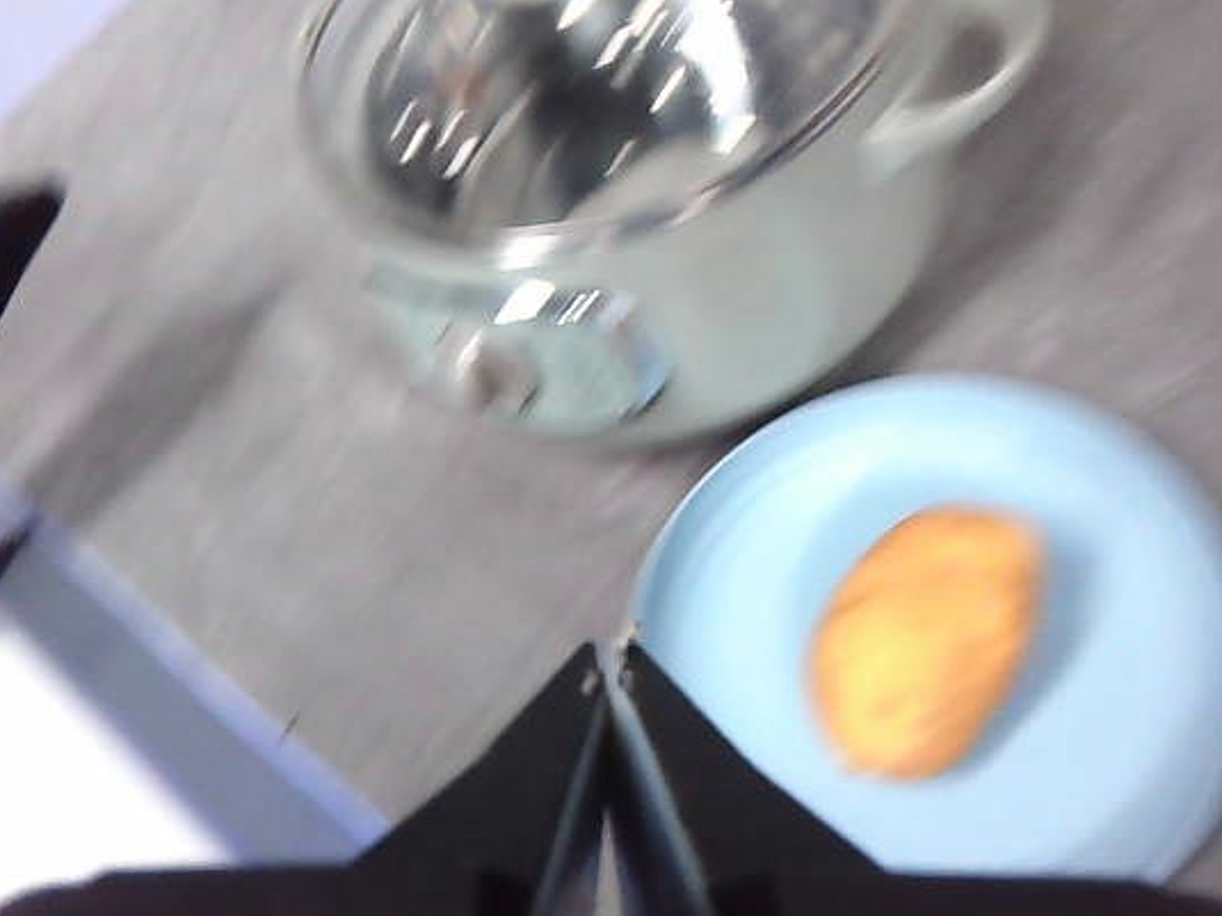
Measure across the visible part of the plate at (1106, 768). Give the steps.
Real span ~ 19.6 cm
Edges: (748, 441), (1219, 814)
Span in pixels = sqrt((1219 - 748)**2 + (814 - 441)**2) = 601 px
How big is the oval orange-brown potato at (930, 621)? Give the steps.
Real span ~ 9.0 cm
Edges: (862, 770), (982, 511)
Span in pixels = sqrt((982 - 862)**2 + (770 - 511)**2) = 285 px
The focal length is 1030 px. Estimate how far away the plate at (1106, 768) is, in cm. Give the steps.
Depth = focal length * real span / span in pixels = 1030 * 19.6 / 601 = 33.6 cm
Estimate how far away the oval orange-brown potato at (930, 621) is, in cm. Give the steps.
Depth = focal length * real span / span in pixels = 1030 * 9.0 / 285 = 32.5 cm
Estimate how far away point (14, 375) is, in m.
0.606
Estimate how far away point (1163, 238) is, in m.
0.424
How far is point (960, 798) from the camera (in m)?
0.338
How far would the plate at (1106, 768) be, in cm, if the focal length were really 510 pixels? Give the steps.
Depth = focal length * real span / span in pixels = 510 * 19.6 / 601 = 16.6 cm
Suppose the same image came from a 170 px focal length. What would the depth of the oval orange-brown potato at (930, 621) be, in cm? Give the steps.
Depth = focal length * real span / span in pixels = 170 * 9.0 / 285 = 5.4 cm
